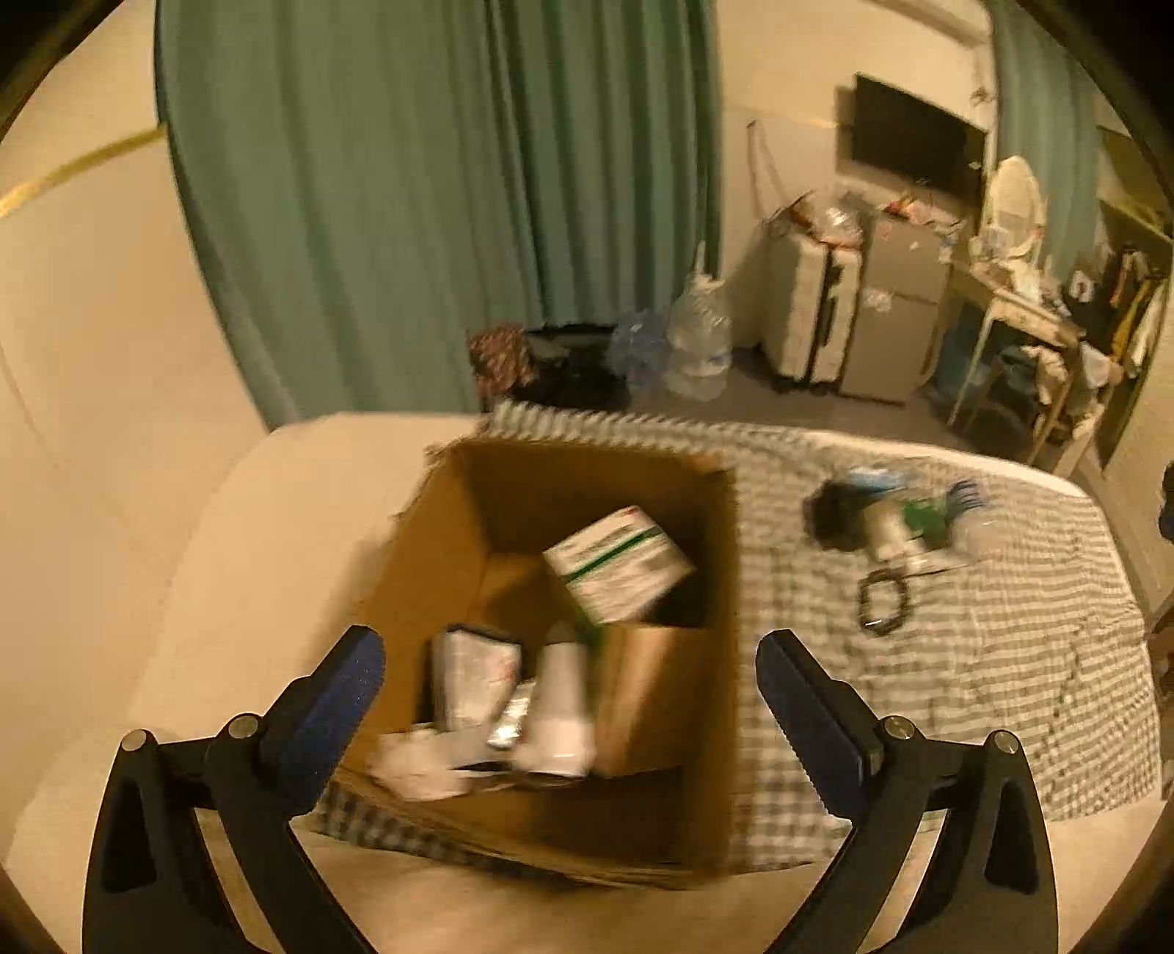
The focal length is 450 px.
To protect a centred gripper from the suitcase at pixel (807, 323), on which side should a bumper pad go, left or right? Right
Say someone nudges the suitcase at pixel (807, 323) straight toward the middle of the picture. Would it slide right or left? Left
